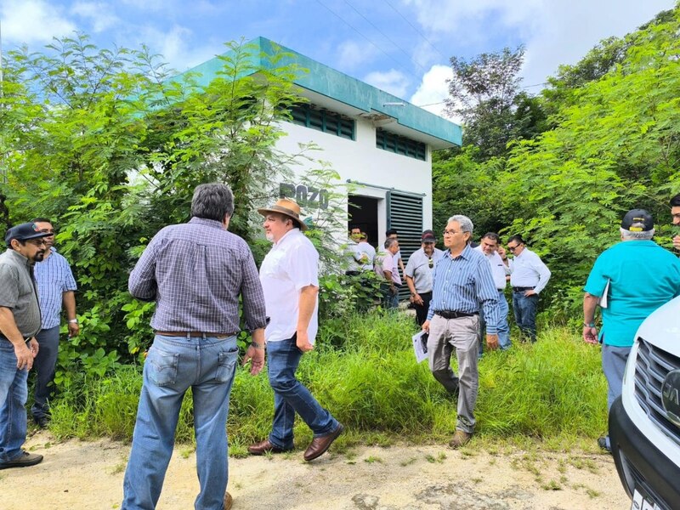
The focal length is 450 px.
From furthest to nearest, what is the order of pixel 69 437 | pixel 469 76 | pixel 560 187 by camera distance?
pixel 469 76, pixel 560 187, pixel 69 437

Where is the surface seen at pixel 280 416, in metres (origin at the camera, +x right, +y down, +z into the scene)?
(-0.45, 1.22, 3.39)

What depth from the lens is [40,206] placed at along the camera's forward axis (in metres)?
5.25

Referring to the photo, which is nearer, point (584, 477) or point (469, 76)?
point (584, 477)

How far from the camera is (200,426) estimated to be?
94.1 inches

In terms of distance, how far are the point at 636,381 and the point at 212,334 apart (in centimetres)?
208

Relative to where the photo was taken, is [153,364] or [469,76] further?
[469,76]

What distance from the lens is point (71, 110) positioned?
5625mm

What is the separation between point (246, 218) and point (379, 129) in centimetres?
497

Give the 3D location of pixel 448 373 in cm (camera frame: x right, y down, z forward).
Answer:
(93, 102, 387)

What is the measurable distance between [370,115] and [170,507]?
7.49 m

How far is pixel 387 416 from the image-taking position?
3832 millimetres

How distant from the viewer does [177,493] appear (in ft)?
9.43

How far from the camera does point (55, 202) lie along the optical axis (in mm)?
5238

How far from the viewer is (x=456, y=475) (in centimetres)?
305

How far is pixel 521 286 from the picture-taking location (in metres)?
6.71

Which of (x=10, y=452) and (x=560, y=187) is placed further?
(x=560, y=187)

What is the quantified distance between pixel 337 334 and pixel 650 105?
6.62 m

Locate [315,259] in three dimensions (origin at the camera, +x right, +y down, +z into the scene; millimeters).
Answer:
(-167, 32, 3100)

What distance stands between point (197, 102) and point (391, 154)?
5159 millimetres

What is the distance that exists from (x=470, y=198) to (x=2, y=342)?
12.2 metres

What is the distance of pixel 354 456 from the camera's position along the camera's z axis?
3389 mm

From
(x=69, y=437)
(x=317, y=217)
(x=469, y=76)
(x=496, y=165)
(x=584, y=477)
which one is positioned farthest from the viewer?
(x=469, y=76)
